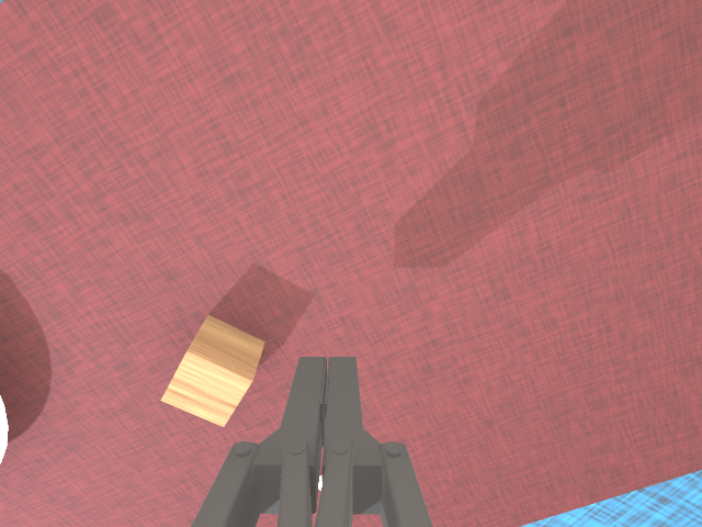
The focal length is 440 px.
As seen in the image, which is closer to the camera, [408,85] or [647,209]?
[408,85]

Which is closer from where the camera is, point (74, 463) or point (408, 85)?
point (408, 85)

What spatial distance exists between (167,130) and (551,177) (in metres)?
0.157

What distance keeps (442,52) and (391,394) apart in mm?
161

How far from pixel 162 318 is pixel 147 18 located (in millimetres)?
127

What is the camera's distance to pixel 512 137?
0.175 meters

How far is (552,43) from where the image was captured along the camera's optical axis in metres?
0.161

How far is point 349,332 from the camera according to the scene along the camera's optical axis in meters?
0.211

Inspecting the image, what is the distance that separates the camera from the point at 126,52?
0.531ft

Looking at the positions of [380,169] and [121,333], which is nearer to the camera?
[380,169]

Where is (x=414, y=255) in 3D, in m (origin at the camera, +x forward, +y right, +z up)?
(0.195, 0.028, 0.004)

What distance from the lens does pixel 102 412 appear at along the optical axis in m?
0.230

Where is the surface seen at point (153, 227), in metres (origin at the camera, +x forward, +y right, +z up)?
(0.189, -0.086, 0.015)

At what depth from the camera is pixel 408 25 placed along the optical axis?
159 millimetres

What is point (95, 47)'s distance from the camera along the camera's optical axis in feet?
0.529

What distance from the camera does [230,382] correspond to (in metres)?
0.186

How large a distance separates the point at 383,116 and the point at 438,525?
0.241 m
